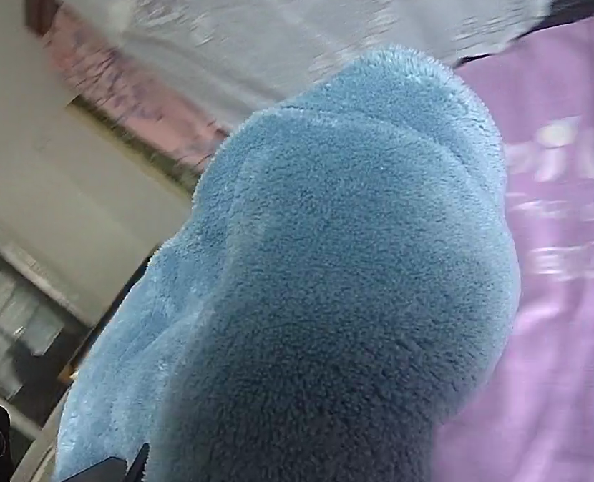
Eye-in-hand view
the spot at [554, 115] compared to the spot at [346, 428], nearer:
The spot at [346, 428].
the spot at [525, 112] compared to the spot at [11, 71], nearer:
The spot at [525, 112].
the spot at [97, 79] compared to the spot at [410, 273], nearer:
The spot at [410, 273].
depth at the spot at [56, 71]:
63.6 inches.
